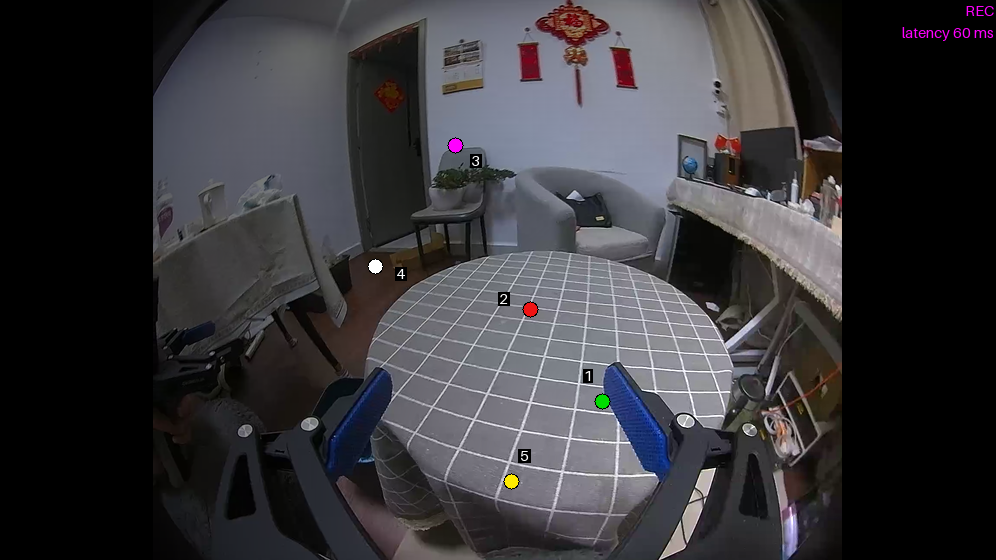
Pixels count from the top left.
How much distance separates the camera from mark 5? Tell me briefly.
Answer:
The depth of mark 5 is 15.5 cm.
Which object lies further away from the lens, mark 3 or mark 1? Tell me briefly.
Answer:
Of mark 3 and mark 1, the one sitting further away is mark 3.
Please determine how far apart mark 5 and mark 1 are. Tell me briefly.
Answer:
The 3D distance between mark 5 and mark 1 comes to 11.2 cm.
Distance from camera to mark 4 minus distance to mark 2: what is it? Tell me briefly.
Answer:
The range offset of mark 4 beyond mark 2 is 161.8 cm.
